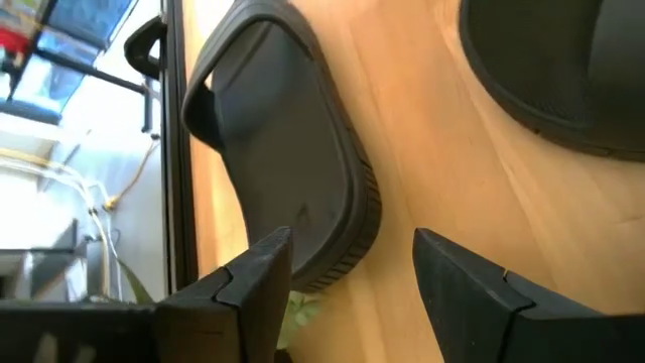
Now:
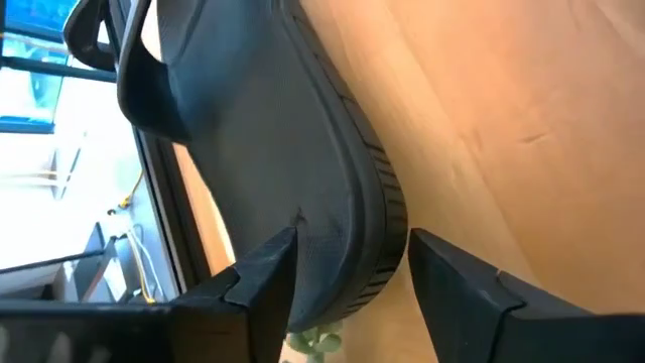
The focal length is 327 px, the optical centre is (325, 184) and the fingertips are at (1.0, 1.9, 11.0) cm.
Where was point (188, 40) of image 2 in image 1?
[236, 77]
